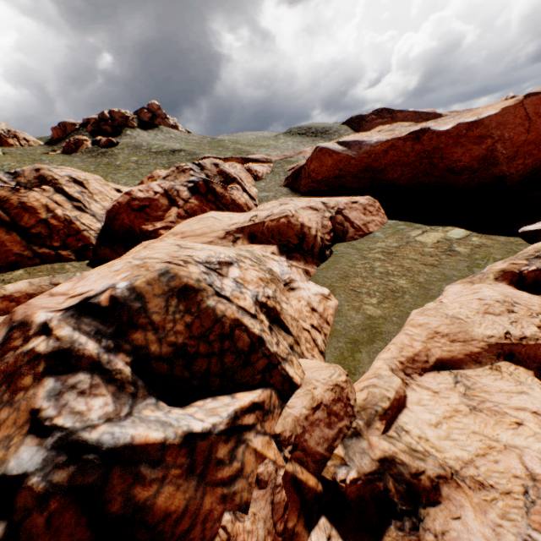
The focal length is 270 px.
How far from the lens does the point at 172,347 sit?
7.52 meters

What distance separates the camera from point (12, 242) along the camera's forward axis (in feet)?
71.4

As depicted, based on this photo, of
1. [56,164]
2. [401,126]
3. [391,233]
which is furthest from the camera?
[56,164]

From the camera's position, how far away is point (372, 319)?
14.8 meters

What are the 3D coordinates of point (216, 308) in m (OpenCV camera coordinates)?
(-1.64, 1.18, 8.27)

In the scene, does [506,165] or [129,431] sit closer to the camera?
[129,431]

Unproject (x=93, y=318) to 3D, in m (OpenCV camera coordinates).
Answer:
(-4.60, 1.24, 7.03)

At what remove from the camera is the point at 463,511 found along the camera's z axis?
6.78 metres

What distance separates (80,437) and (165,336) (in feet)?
9.20

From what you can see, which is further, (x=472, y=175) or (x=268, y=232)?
(x=472, y=175)

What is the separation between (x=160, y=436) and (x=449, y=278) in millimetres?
18534

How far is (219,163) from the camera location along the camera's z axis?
102 feet

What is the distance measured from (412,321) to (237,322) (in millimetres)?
8013

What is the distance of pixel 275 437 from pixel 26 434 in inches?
216

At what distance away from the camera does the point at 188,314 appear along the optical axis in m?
7.98

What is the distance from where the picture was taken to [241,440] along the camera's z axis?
6.60 metres

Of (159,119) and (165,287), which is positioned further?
(159,119)

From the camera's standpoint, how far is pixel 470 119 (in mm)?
25719

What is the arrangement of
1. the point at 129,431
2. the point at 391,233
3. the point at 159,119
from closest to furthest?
the point at 129,431 < the point at 391,233 < the point at 159,119

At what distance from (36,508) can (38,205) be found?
26405 mm

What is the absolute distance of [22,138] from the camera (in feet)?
206

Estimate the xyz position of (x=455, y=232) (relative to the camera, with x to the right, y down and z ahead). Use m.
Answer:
(15.64, -3.26, 22.91)

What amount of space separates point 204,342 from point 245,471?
130 inches
